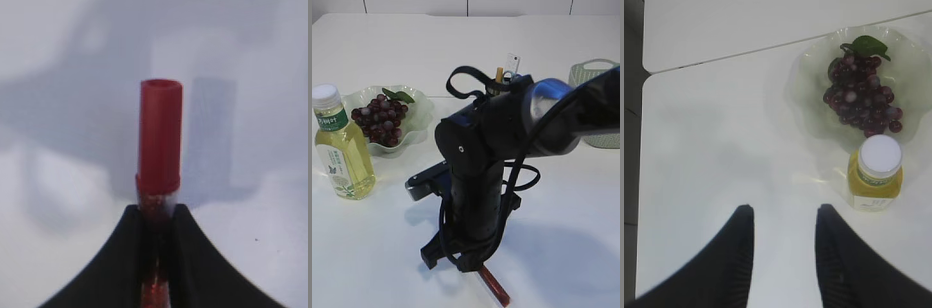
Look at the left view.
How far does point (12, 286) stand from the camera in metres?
0.165

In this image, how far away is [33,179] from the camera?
141 mm

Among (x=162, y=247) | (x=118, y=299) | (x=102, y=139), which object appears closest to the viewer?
(x=118, y=299)

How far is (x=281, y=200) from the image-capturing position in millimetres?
140

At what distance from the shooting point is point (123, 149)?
13.3 centimetres

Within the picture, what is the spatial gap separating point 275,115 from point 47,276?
0.409ft

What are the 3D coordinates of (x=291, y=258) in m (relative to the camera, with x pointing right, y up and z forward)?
(0.061, -0.046, 0.153)

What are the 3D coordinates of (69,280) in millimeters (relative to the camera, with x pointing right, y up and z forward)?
(-40, -59, 162)

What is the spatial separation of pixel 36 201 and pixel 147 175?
0.217 ft

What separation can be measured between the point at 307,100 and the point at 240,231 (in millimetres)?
62

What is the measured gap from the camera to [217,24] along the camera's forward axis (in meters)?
0.112

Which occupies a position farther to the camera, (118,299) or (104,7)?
(104,7)

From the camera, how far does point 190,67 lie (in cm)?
11.9

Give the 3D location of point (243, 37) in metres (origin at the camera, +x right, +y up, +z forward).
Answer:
(0.030, 0.040, 0.113)

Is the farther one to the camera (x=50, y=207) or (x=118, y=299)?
(x=50, y=207)

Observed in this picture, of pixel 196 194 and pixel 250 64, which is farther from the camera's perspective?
pixel 196 194

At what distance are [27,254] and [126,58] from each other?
101 millimetres

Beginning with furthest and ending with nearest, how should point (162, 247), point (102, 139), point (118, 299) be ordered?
1. point (102, 139)
2. point (162, 247)
3. point (118, 299)

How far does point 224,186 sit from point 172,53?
0.190 feet

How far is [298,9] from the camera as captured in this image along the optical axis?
0.358 feet

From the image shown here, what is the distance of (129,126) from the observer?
12.9 centimetres

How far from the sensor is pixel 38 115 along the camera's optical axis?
12.9cm

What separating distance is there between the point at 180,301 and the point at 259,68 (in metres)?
0.080
